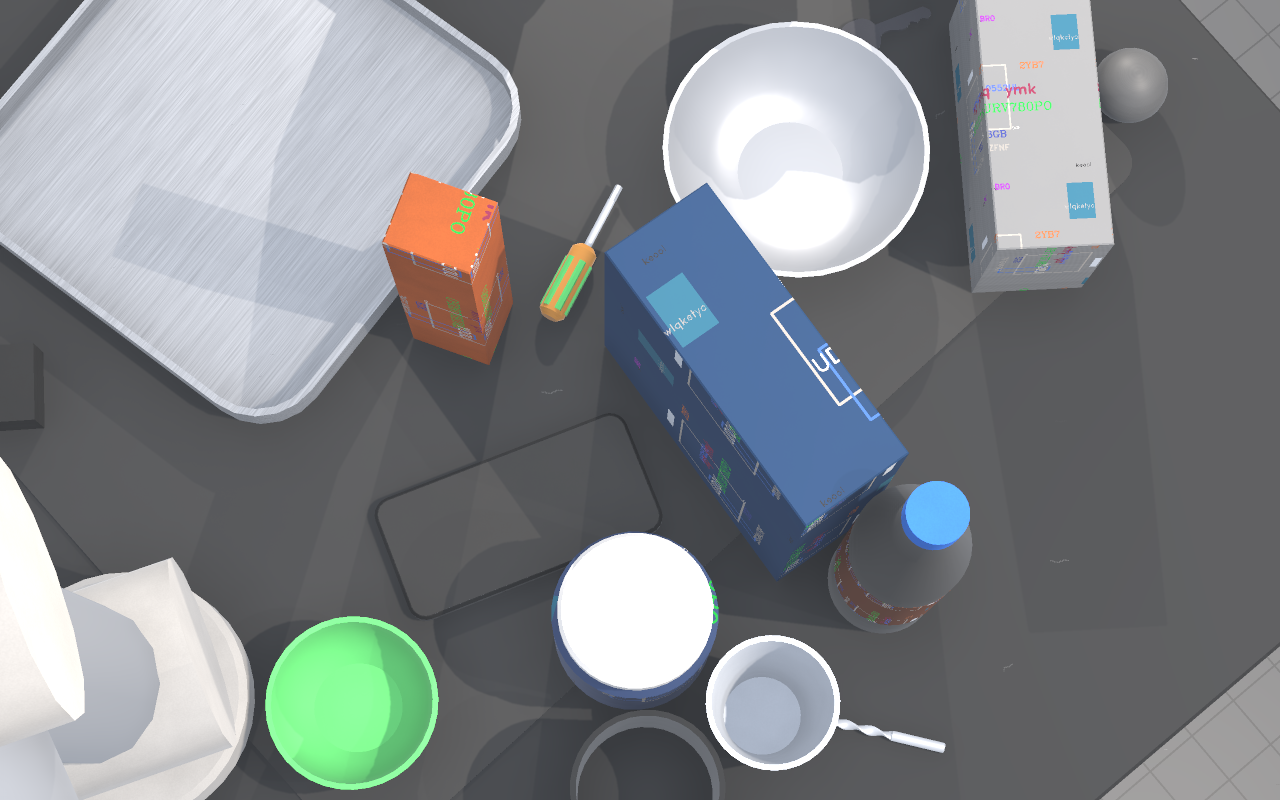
**Question:** i need the depth for the key at (890, 25)
Measure in cm.
**Answer:** Approximately 139 centimeters.

**Question:** How far is the spot at pixel (1070, 337) from me, looking through this camera? Measure in cm.
**Answer:** Approximately 136 centimeters.

**Question:** What depth would a depth sensor at the camera report for the spot at pixel (1135, 64)? Measure in cm.
**Answer:** Approximately 135 centimeters.

**Question:** The bowl at (801, 144) is how far from the camera? Measure in cm.
**Answer:** Approximately 137 centimeters.

**Question:** Along the viewing direction, how far away is the box at (1030, 143)? Measure in cm.
**Answer:** Approximately 128 centimeters.

